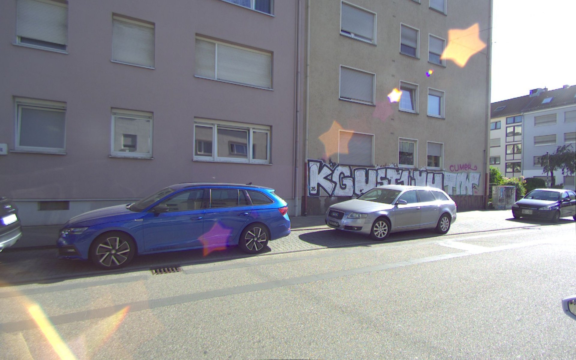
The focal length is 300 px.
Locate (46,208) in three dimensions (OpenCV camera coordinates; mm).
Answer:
(-6867, 696, 8314)

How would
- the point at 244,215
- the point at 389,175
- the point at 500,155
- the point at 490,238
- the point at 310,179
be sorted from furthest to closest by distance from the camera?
the point at 500,155, the point at 389,175, the point at 310,179, the point at 490,238, the point at 244,215

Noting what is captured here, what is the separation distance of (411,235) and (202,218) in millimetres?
6163

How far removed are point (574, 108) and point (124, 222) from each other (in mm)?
54462

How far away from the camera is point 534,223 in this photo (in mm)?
11956

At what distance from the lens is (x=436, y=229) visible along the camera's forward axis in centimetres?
958

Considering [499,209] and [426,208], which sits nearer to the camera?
[426,208]

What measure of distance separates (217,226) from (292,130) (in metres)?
6.58

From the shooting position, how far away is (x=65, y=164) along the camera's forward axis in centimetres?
842

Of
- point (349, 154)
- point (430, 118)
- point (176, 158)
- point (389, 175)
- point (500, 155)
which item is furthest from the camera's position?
point (500, 155)

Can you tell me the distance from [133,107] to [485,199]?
70.0ft

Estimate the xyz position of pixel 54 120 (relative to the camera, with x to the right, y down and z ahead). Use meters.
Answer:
(-6.84, -1.74, 8.58)

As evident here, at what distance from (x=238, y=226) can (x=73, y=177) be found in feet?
18.6

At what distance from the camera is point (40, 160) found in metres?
8.16

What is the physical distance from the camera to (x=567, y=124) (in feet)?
131

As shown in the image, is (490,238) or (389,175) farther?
(389,175)

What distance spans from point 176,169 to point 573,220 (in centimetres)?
1679

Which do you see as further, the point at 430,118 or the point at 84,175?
the point at 430,118

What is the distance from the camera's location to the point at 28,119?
8.30 metres

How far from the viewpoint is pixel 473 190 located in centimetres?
1785

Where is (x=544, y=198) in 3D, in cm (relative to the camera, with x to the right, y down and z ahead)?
(1140, 71, 1327)

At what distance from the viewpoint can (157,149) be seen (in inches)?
375

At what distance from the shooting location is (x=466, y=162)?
1744 cm
